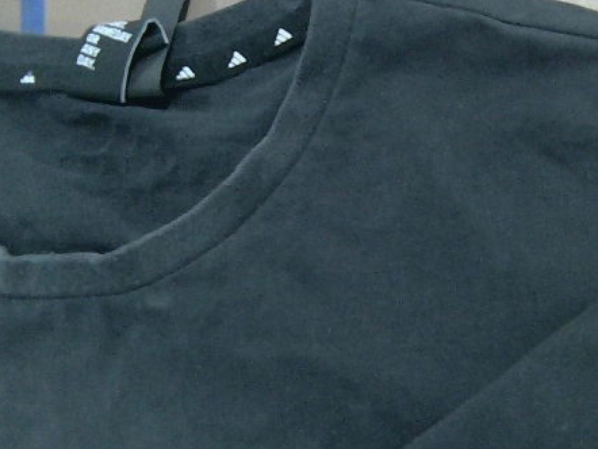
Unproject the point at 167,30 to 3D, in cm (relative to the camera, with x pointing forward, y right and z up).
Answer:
(23.2, -4.8, 7.1)

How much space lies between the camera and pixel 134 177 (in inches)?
9.06

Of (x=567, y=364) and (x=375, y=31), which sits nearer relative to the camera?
(x=567, y=364)

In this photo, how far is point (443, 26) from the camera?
8.38 inches

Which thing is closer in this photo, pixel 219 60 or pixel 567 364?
pixel 567 364

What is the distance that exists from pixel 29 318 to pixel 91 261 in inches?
1.26

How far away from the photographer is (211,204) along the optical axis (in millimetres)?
212

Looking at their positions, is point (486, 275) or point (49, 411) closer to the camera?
point (486, 275)

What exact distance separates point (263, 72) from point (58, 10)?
86 millimetres

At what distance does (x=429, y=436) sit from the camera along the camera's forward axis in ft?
0.620

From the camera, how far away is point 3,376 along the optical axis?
0.223 m

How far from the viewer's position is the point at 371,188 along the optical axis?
21.1 centimetres

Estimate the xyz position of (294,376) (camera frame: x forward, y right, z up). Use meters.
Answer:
(0.203, -0.001, -0.049)

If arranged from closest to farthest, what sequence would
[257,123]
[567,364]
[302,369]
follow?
[567,364] < [302,369] < [257,123]

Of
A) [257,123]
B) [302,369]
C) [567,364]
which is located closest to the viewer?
[567,364]

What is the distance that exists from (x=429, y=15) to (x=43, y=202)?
0.151 m

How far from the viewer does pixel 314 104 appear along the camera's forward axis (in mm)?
219

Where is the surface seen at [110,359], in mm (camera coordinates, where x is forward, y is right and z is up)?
(217, -64, -46)

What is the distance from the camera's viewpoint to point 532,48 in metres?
0.208

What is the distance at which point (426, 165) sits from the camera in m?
0.209

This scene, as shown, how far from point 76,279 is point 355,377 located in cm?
10.0

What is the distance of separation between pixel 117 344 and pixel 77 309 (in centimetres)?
1.9

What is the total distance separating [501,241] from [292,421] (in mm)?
89
